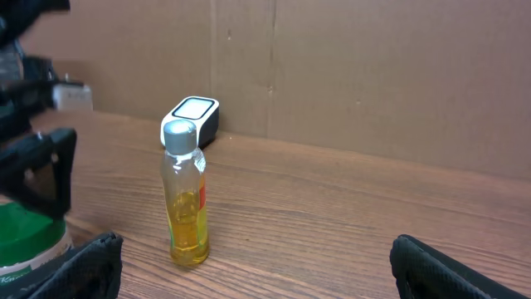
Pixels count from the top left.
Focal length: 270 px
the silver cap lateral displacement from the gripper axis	0.080 metres to the left
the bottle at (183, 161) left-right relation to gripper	Left
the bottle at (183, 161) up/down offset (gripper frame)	0.050 metres down
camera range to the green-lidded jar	0.228 metres
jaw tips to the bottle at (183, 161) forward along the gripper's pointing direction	0.162 metres
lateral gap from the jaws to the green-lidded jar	0.195 metres to the left
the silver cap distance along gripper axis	0.166 metres
